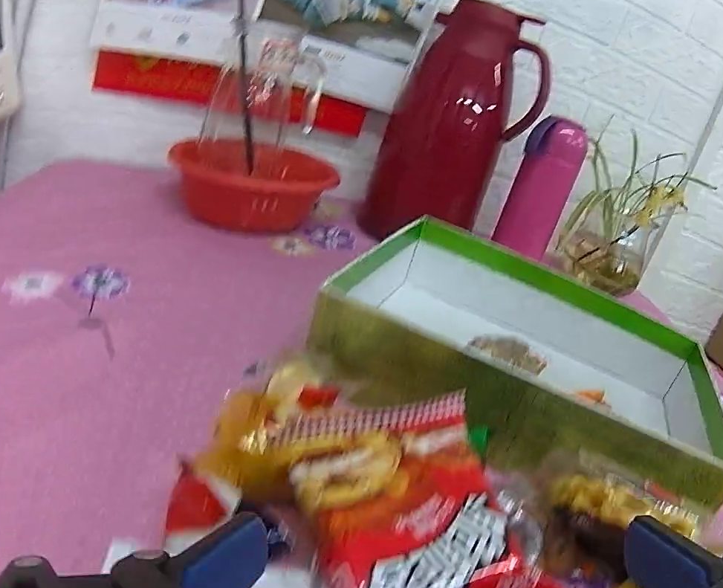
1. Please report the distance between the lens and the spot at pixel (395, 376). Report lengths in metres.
Maybe 0.314 metres.
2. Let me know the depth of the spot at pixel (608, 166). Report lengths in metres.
It's about 0.703 metres away.
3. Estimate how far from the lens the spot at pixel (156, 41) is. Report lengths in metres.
Roughly 0.583 metres from the viewpoint.
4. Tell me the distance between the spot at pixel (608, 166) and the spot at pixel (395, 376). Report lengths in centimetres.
About 55.3 centimetres, straight-line.
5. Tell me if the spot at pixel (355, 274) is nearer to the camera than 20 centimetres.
no
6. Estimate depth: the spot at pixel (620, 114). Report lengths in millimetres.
Looks like 670 millimetres.
